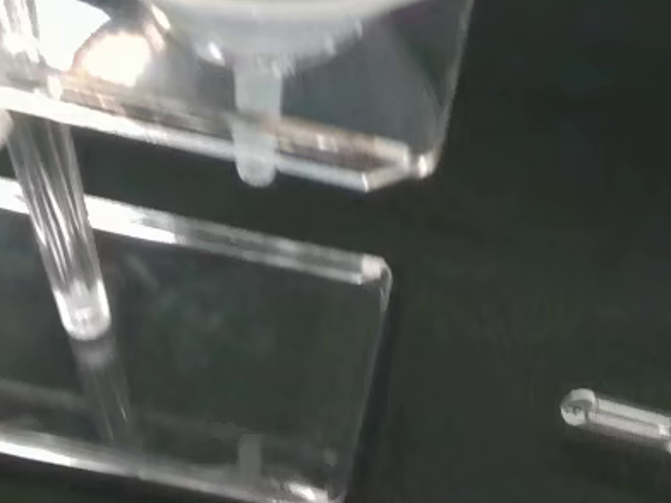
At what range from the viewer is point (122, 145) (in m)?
0.406

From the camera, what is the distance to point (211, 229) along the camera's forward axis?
38.8cm

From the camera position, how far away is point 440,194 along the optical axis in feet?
1.331

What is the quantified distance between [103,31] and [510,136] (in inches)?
9.69

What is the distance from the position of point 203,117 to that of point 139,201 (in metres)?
0.199

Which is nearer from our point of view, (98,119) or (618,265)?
(98,119)

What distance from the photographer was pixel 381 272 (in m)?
0.384

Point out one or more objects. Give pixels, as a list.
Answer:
- transparent funnel stand (244, 151)

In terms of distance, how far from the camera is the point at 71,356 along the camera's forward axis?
0.356 m

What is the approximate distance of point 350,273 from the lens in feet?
1.255

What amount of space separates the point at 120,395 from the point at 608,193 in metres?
0.202

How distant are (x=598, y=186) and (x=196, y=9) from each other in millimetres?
271

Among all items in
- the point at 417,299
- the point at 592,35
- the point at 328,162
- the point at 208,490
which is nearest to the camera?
the point at 328,162

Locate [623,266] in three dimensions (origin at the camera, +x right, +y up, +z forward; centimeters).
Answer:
(10.9, -0.6, 39.4)

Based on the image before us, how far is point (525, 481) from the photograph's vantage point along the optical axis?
1.136 feet

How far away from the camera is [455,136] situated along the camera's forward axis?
42.2 centimetres

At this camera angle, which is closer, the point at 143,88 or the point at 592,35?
the point at 143,88

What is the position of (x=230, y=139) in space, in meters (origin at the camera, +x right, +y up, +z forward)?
(-0.020, 0.021, 0.199)
